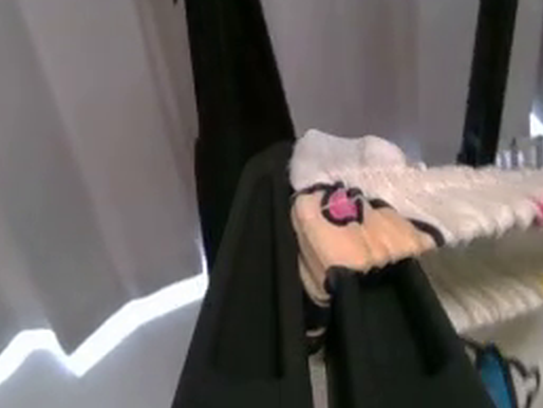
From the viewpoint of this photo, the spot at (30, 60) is 35.6 inches away.
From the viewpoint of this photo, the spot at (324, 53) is 43.6 inches away.
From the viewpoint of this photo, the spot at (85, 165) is 40.5 inches away.
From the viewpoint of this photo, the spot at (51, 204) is 40.7 inches away.
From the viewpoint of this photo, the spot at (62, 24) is 35.3 inches away.
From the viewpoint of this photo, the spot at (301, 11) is 41.3 inches away.
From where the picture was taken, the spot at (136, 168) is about 42.2 inches away.
